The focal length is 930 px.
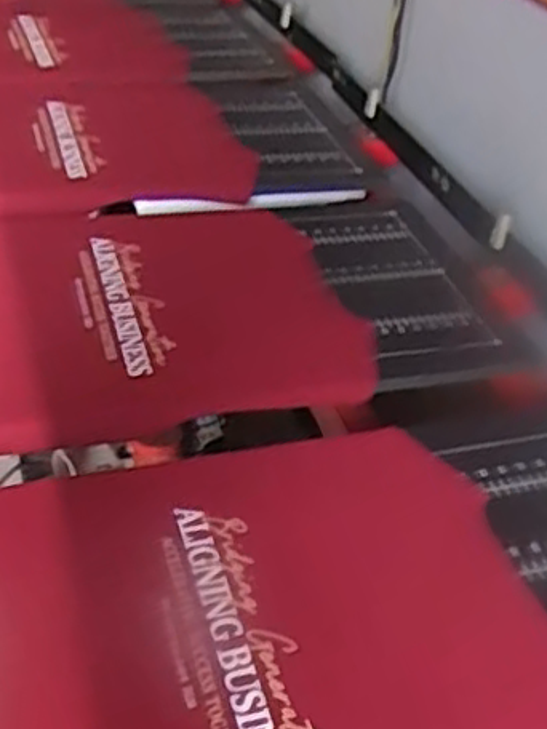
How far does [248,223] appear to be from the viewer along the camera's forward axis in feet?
3.950

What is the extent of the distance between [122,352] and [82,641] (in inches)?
13.33

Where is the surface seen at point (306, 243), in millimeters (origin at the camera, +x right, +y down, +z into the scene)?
(42, -147, 1155)

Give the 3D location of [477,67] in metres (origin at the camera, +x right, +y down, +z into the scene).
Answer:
(0.292, -0.422, 1.338)

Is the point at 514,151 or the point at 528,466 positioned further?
the point at 514,151

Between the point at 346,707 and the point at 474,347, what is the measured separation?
48.6 cm

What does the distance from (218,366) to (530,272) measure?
468 mm

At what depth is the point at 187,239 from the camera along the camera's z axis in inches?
45.69

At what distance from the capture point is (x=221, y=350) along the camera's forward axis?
96.8 cm

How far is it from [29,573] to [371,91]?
3.234 feet

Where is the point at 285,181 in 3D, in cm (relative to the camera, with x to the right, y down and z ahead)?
(1.9, -25.3, 132.1)

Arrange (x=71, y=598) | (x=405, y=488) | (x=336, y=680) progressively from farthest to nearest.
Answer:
1. (x=405, y=488)
2. (x=71, y=598)
3. (x=336, y=680)

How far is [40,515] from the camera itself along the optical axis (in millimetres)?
784

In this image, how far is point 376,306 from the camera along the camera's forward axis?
1052 mm

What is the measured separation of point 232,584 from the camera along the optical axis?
714mm

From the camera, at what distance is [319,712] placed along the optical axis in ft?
2.025

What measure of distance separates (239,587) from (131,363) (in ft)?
1.012

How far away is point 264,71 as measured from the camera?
1.708 meters

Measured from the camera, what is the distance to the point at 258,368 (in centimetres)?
95.2

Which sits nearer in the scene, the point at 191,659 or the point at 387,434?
the point at 191,659

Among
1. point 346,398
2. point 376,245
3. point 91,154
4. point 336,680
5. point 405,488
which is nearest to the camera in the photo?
point 336,680

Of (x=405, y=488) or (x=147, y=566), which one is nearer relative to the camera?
(x=147, y=566)

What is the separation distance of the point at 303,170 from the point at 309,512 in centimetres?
68.9
